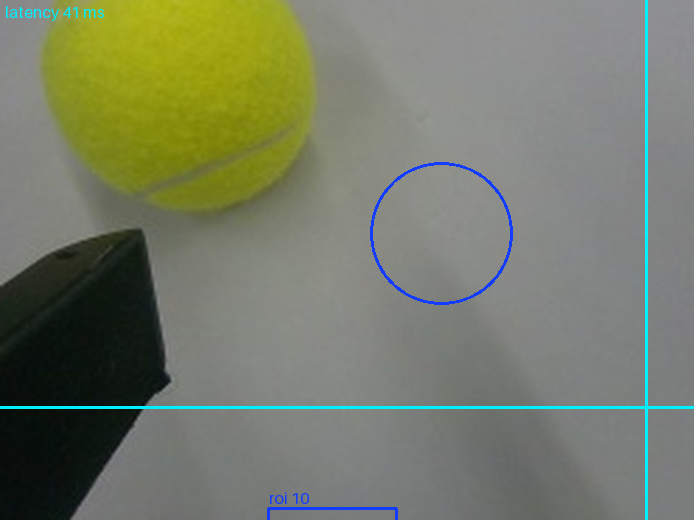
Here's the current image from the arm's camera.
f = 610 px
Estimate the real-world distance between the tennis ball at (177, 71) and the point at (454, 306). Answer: 0.093m
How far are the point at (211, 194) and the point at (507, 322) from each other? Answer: 0.087m
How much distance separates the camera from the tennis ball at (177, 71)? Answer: 0.137m
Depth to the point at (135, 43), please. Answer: 0.135m
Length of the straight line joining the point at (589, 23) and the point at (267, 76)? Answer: 0.127m
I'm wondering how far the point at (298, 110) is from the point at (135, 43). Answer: 0.040m
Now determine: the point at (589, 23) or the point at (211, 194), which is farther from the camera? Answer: the point at (589, 23)
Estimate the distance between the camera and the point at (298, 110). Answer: 0.158m
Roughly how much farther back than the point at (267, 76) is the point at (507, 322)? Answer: 0.023m
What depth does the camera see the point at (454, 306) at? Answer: 0.172m
